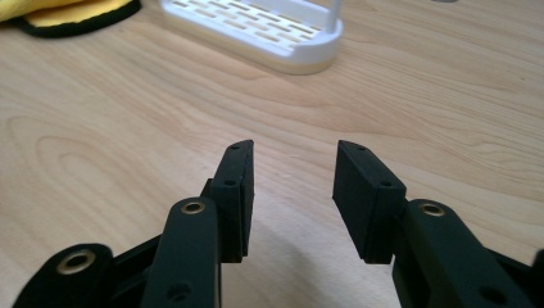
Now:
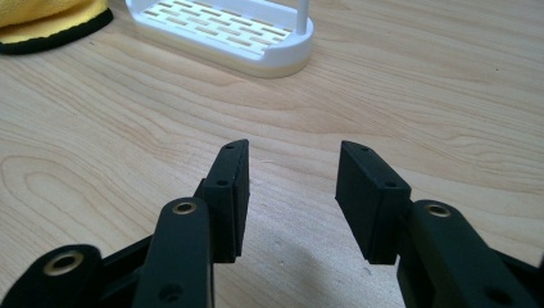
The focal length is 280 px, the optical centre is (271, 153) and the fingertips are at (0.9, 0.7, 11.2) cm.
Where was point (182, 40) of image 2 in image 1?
[211, 32]
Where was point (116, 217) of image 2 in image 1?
[147, 201]
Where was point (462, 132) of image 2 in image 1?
[487, 139]
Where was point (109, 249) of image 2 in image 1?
[138, 234]
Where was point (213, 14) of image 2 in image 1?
[241, 8]
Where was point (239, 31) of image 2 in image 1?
[267, 26]
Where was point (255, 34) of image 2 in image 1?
[283, 30]
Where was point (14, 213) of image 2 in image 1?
[50, 191]
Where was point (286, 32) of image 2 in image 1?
[314, 30]
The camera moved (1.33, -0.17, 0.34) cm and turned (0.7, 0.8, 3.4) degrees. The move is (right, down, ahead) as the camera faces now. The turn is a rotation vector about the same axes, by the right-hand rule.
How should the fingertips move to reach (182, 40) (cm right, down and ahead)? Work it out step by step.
Match in image 1: (211, 32)
Lens distortion: small
Corrected for the turn = (211, 32) rotated by (-0.7, -0.8, -3.4) degrees = (200, 40)
Parallax in x = 200 - 182 = 18 px
Pixels from centre = 200 - 271 = -71 px
Depth = (focal length * move right - pixels from centre * move ahead) / parallax = (280 * 1.33 - (-71) * 0.34) / 18 = (372.4 - (-24.14)) / 18 = 396.54 / 18 = 22.0 cm
Right of the camera = (x - centre x) * depth / focal length = (182 - 271) * 22.0 / 280 = -7.0 cm
Down from the camera = (y - centre y) * depth / focal length = (40 - 153) * 22.0 / 280 = -8.9 cm
From the fingertips = (right, down, depth) - fingertips = (-7.0, -8.9, 22.0) - (0.9, 0.7, 11.2) = (-7.9, -9.6, 10.8) cm
Between the fingers? no
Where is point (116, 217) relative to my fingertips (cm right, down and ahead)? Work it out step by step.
Match in image 1: (147, 201)
Lens distortion: small
Corrected for the turn = (147, 201) rotated by (-0.7, -0.8, -3.4) degrees = (145, 212)
Parallax in x = 145 - 116 = 29 px
Pixels from centre = 145 - 271 = -126 px
Depth = (focal length * move right - pixels from centre * move ahead) / parallax = (280 * 1.33 - (-126) * 0.34) / 29 = (372.4 - (-42.84)) / 29 = 415.24 / 29 = 14.3 cm
Right of the camera = (x - centre x) * depth / focal length = (116 - 271) * 14.3 / 280 = -7.9 cm
Down from the camera = (y - centre y) * depth / focal length = (217 - 153) * 14.3 / 280 = 3.3 cm
From the fingertips = (right, down, depth) - fingertips = (-7.9, 3.3, 14.3) - (0.9, 0.7, 11.2) = (-8.8, 2.6, 3.1) cm
Between the fingers? no
